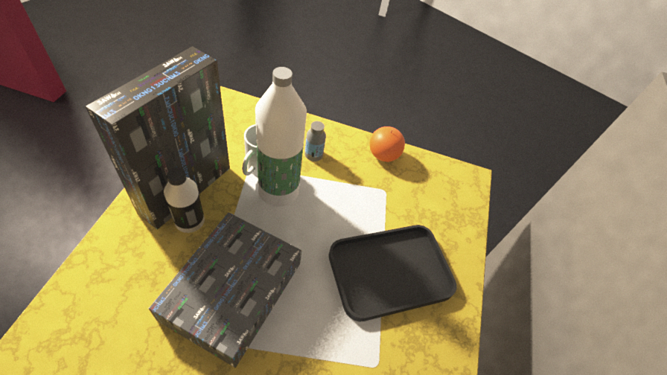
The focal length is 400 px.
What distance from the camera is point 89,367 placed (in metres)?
0.62

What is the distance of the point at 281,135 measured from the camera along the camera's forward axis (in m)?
0.68

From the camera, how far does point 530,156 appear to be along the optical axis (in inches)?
90.62

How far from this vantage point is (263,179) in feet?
2.59

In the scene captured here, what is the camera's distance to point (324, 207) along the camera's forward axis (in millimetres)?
861

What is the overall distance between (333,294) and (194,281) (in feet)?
0.81

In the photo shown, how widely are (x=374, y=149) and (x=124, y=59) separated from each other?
6.750ft

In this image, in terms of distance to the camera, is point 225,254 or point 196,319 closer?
point 196,319

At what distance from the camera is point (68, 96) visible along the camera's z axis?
2.12 meters

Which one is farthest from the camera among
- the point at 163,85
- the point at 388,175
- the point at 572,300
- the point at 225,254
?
the point at 388,175

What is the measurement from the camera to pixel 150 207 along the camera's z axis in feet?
2.37

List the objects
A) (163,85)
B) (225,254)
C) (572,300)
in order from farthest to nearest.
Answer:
(572,300) > (225,254) > (163,85)

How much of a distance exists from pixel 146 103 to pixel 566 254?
33.09 inches

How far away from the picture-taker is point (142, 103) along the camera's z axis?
58.5cm

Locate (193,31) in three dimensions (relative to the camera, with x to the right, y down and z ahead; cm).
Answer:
(-91.2, -101.4, 259.7)

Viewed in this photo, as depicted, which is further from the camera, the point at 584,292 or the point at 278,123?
the point at 584,292

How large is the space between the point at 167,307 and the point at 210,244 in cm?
12.6

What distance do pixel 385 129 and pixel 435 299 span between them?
391 mm

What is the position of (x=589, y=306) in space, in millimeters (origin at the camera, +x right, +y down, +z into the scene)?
(451, 211, 705)

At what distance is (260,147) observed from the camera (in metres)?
0.72

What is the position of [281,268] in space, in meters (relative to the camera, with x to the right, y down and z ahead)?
(-0.092, 0.142, 0.701)

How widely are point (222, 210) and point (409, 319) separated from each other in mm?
425
